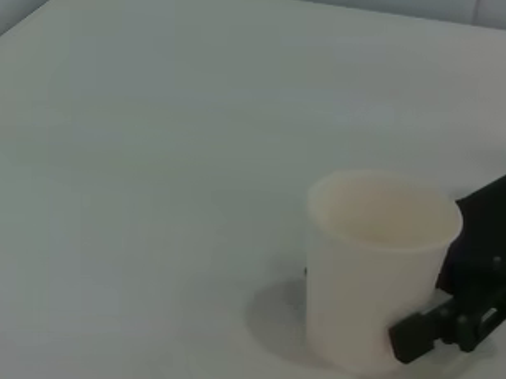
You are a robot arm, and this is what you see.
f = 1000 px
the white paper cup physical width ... 6 cm.
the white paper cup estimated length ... 10 cm.
